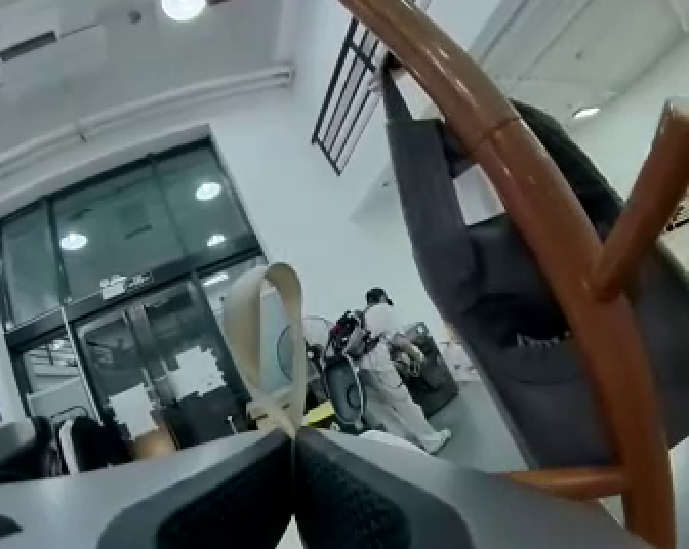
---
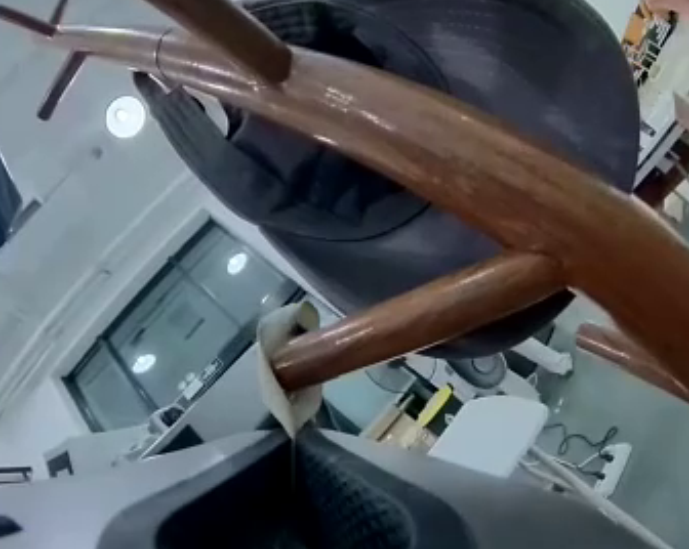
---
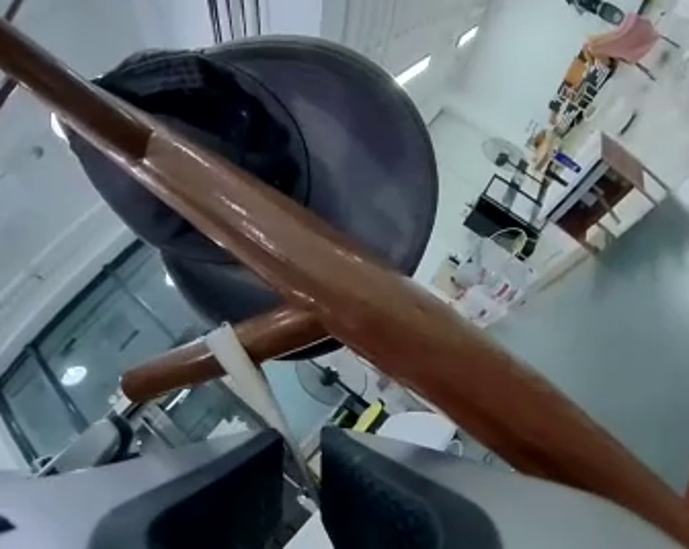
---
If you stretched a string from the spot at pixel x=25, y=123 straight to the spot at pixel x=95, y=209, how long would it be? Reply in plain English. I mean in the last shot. Straight-line distance, the spot at pixel x=25, y=123 to the spot at pixel x=95, y=209: 148 cm.
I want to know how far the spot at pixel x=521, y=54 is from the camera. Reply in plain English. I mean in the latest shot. Along the camera's viewing axis, the spot at pixel x=521, y=54 is 489 cm out.
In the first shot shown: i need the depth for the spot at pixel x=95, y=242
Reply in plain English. Seen from the camera, the spot at pixel x=95, y=242 lies at a depth of 328 cm.
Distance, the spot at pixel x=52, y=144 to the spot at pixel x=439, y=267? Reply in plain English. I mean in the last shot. The distance separating the spot at pixel x=52, y=144 and the spot at pixel x=439, y=267 is roughly 548 cm.
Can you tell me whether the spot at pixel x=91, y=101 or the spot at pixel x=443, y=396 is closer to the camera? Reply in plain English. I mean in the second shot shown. For the spot at pixel x=91, y=101 versus the spot at pixel x=443, y=396, closer to the camera is the spot at pixel x=443, y=396.
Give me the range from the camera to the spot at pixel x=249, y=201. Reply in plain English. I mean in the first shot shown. The spot at pixel x=249, y=201 is at a depth of 374 cm.
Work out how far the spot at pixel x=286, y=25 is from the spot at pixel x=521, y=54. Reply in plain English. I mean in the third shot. The straight-line distance between the spot at pixel x=286, y=25 and the spot at pixel x=521, y=54 is 538 cm.
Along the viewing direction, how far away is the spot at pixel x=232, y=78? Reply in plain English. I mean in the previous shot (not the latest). As far as I can tell, the spot at pixel x=232, y=78 is 11 cm from the camera.
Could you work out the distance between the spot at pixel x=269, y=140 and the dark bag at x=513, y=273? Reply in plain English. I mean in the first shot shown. The dark bag at x=513, y=273 lies at a distance from the spot at pixel x=269, y=140 of about 447 cm.
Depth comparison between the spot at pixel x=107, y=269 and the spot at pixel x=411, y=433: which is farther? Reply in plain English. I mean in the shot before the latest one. In terms of distance to the camera, between the spot at pixel x=107, y=269 and the spot at pixel x=411, y=433 the larger belongs to the spot at pixel x=107, y=269.
